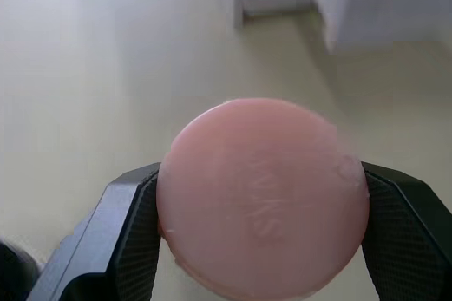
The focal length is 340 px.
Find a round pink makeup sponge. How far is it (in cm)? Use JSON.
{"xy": [264, 196], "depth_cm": 8.3}
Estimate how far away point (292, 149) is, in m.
0.088
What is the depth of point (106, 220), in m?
0.069
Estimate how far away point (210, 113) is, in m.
0.094
